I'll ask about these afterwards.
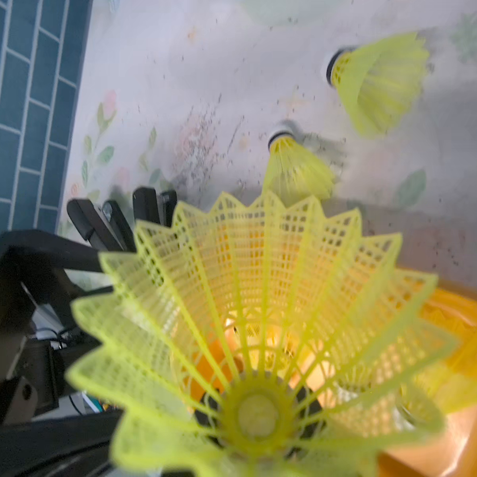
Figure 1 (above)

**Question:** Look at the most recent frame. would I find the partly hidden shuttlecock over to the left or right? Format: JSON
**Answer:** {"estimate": "right"}

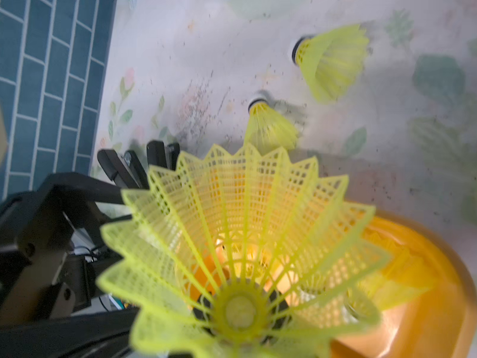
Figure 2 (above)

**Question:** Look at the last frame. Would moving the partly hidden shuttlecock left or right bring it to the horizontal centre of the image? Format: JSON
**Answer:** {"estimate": "left"}

